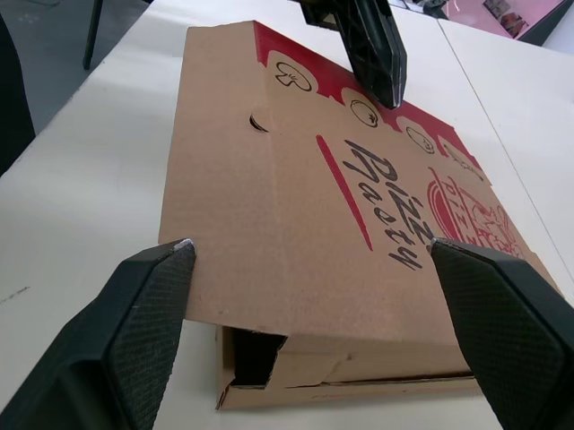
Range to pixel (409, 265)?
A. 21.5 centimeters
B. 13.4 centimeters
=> B.
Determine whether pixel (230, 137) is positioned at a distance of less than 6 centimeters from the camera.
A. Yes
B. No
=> B.
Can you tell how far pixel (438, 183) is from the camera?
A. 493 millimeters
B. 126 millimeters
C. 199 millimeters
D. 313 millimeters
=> C.
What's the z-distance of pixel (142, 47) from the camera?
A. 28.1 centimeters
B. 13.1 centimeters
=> A.
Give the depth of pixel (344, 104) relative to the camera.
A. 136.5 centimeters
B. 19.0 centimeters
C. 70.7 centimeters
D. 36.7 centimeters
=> B.
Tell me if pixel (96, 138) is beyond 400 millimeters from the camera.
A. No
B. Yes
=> A.
